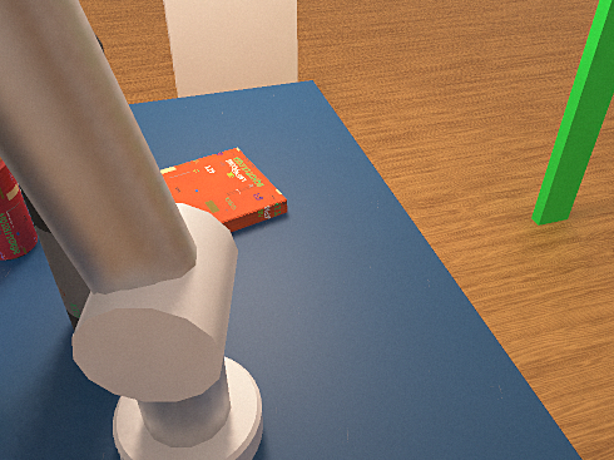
The point at (262,167) closer than 200 cm to the lens?
=> Yes.
Find the distance between the point at (122,397) and the camera. No need to be exact.
=> ~53 cm.
If I'm looking through this camera, how far away is the point at (50,152)? No need to be exact.
=> ~31 cm.
